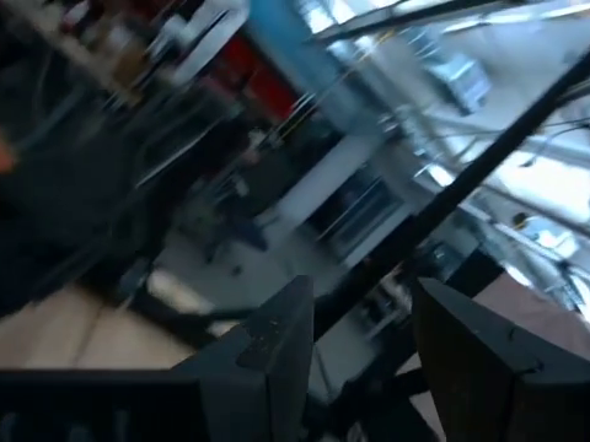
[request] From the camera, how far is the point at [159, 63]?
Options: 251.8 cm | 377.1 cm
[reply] 251.8 cm
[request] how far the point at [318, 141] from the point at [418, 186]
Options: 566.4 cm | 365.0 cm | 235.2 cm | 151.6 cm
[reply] 151.6 cm
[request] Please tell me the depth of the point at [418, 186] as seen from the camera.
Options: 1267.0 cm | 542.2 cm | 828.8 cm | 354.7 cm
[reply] 542.2 cm
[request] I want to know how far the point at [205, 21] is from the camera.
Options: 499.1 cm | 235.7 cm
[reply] 235.7 cm
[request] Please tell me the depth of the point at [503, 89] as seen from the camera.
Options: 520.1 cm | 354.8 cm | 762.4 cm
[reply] 354.8 cm
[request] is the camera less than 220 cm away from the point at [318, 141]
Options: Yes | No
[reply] No
